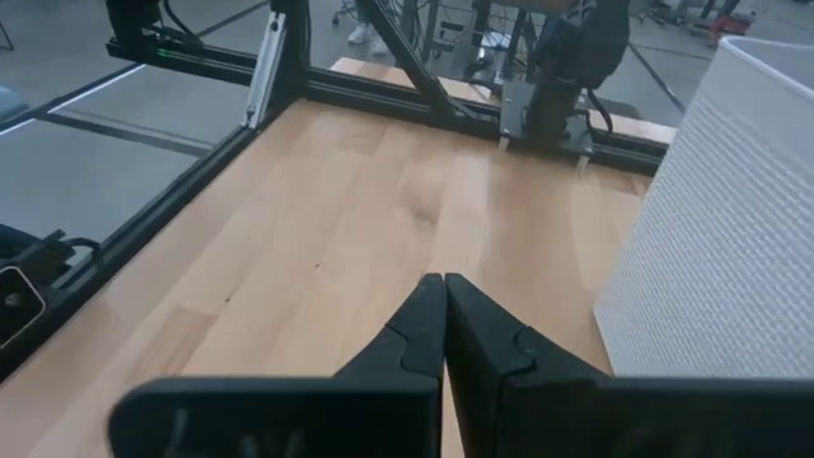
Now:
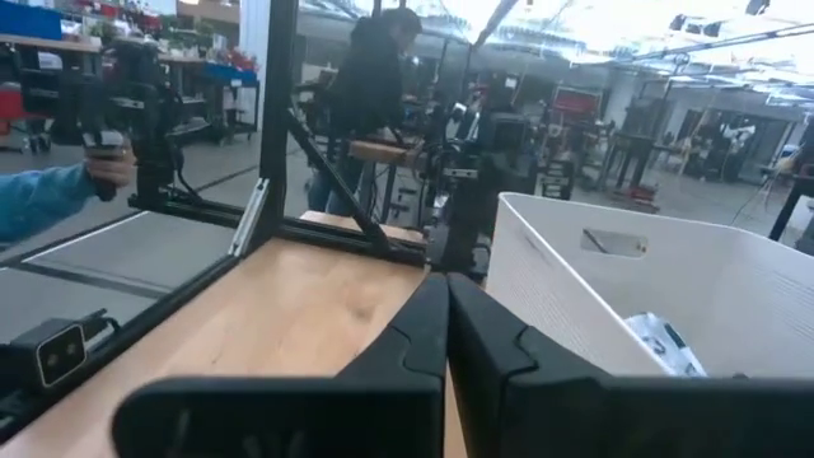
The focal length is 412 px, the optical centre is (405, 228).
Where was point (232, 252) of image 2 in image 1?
[246, 123]
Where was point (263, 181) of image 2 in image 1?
[278, 17]
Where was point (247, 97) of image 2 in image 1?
out of view
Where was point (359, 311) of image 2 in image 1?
[420, 211]
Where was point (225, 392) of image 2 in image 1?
on the gripper
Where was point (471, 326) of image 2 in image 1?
on the gripper
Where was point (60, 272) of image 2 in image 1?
[88, 125]
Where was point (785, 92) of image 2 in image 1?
out of view
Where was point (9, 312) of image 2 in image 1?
[46, 167]
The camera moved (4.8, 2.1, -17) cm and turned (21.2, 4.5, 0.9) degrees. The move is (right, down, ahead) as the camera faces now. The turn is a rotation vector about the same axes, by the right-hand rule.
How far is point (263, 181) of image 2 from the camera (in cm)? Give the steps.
In image 1: (278, 17)
Lens distortion: small
Corrected for the turn = (278, 17) rotated by (-21.2, -4.5, -0.9) degrees = (255, 184)
Parallax in x = 255 − 263 = -8 px, too small to triangulate
Estimated depth ≈ 73.9 cm
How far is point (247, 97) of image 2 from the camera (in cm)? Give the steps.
In image 1: out of view, so can't triangulate
Estimated depth ≈ 448.9 cm
